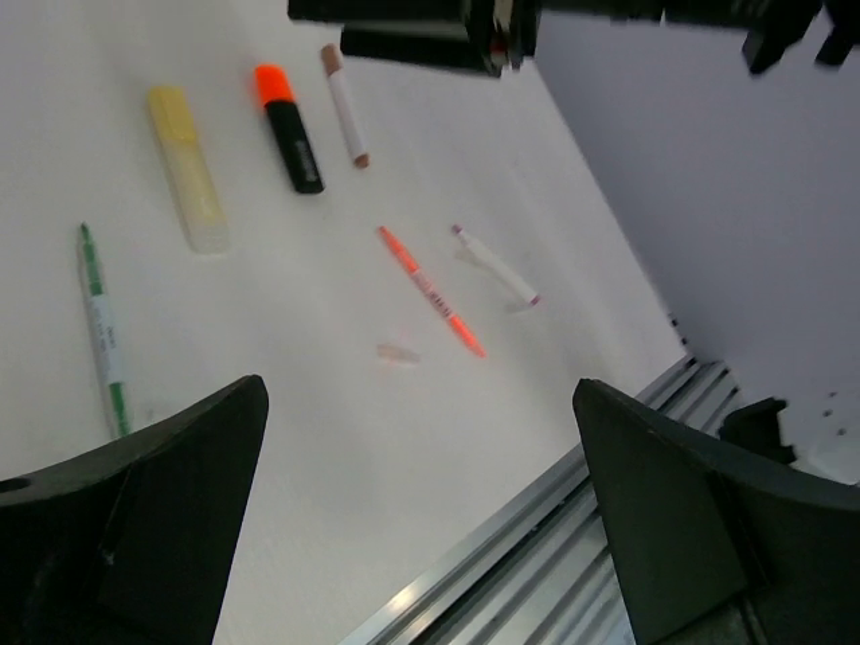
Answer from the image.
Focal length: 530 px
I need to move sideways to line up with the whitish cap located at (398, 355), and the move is 2.4 centimetres left.
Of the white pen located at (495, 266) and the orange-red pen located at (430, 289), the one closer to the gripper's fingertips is the orange-red pen.
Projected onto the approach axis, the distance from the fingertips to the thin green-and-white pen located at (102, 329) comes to 9.0 centimetres.
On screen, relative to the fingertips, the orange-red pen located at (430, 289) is higher.
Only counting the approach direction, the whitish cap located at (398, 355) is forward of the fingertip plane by 15.5 centimetres.
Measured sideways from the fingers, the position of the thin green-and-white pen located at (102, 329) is 16.9 centimetres left.
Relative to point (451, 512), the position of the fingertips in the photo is higher.
